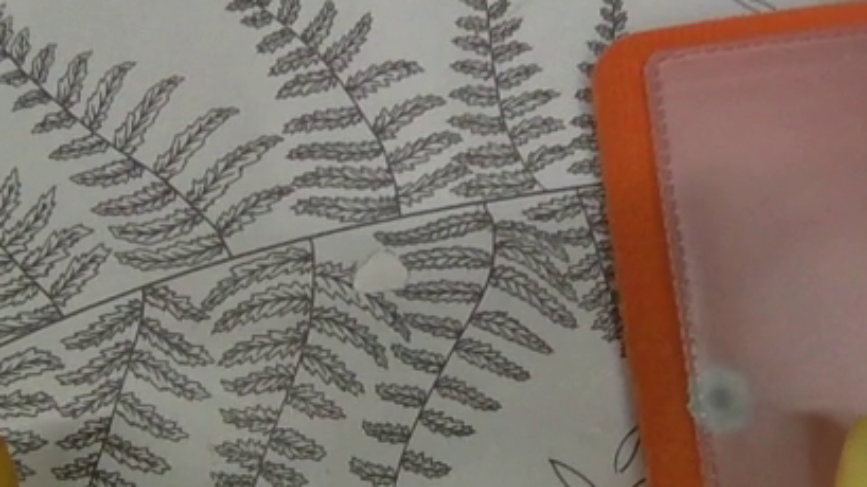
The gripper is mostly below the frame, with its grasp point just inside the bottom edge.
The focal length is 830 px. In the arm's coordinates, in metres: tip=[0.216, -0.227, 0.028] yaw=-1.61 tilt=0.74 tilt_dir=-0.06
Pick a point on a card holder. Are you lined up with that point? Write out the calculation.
Card holder: at (815, 257)
Where the gripper would land if it went straight down: (423, 458)
Gap right in the image ≈ 0.053 m
Gap up in the image ≈ 0.025 m
Image right, in the arm's axes = (cos(yaw), sin(yaw)) = (cos(-1.61), sin(-1.61)) = (-0.039, -0.999)
Image up, in the arm's axes = (-sin(yaw), cos(yaw)) = (0.999, -0.039)
Move = gap right * image right + gap up * image up = 0.053 * (-0.039, -0.999) + 0.025 * (0.999, -0.039) = (0.023, -0.054) m
New position = tip + move = (0.216, -0.227) + (0.023, -0.054) = (0.239, -0.281) m
Distance to move = sqrt(0.023^2 + (-0.054)^2) = 0.059 m
Lined up (within 0.02 m)? 0.059 >= 0.02, so no
